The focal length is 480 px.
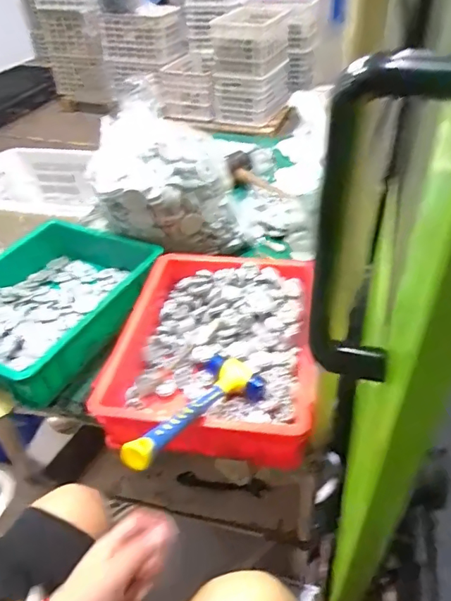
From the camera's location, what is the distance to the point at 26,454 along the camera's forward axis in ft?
3.08

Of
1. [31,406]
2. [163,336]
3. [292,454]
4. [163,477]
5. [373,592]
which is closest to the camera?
[373,592]

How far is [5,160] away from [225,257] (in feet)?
3.89

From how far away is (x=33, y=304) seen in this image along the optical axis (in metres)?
0.84

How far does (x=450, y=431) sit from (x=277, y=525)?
36.4 cm

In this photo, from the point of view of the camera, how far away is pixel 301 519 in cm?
80.2

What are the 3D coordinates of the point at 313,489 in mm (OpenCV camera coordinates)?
(150, 324, 820)

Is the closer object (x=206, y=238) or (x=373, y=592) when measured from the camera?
(x=373, y=592)

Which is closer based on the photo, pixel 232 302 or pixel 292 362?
pixel 292 362

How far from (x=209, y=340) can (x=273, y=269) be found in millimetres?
161

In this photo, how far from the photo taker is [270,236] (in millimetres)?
1021

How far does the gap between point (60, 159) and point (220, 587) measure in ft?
5.17

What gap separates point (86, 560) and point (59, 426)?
1.875 ft

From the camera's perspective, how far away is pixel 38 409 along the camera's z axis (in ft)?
2.35

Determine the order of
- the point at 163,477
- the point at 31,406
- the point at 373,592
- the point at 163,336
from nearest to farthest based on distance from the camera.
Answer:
the point at 373,592 → the point at 31,406 → the point at 163,336 → the point at 163,477

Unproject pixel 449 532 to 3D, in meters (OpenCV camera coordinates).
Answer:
(0.237, 0.245, 0.506)

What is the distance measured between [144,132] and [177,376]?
1.499 ft

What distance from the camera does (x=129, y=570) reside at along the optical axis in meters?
0.43

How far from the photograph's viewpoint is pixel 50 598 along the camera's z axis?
40.8cm

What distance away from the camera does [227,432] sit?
56.5 centimetres

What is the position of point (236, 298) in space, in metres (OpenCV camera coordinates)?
(0.018, -0.004, 0.795)

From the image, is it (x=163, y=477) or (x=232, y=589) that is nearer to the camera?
(x=232, y=589)

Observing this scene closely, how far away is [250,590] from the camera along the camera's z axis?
0.44m
